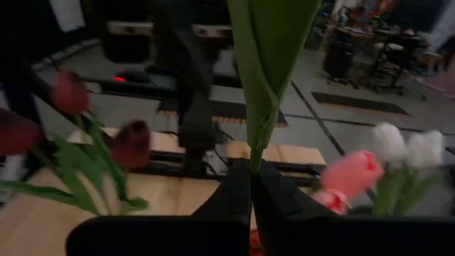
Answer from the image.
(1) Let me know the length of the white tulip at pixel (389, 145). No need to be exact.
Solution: ~5 cm
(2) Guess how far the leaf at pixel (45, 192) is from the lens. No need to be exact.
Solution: ~21 cm
